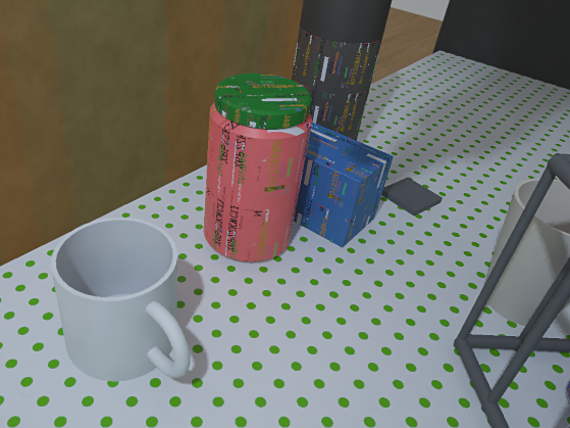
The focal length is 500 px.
How far into the scene is the mug at [122, 322], counting from the camera?
A: 0.154 m B: 0.434 m C: 0.307 m D: 0.217 m

C

Could you work out the distance between the jar at [255, 164] and the mug at [122, 322]?
A: 0.079 m B: 0.156 m C: 0.040 m

B

What's the z-distance of the jar at [255, 164] from the camera?
A: 0.390 m B: 0.264 m

A

how far away is pixel [47, 21] from the camera in this shot
A: 0.430 m B: 0.288 m C: 0.642 m D: 0.193 m

C

